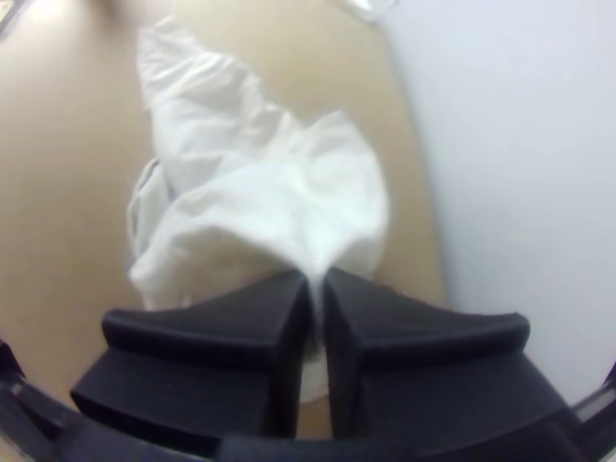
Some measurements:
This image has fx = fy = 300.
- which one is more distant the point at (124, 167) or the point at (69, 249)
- The point at (124, 167).
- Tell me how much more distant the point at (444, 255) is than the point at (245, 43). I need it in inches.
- 11.9 in.
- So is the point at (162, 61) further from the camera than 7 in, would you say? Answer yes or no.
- Yes.
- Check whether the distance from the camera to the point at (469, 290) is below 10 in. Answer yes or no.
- No.
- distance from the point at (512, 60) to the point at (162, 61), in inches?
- 30.3 in.
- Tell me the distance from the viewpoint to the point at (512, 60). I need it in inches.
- 20.2 in.
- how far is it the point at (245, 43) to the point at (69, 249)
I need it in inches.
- 14.2 in.
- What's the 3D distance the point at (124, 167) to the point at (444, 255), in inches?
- 26.7 in.
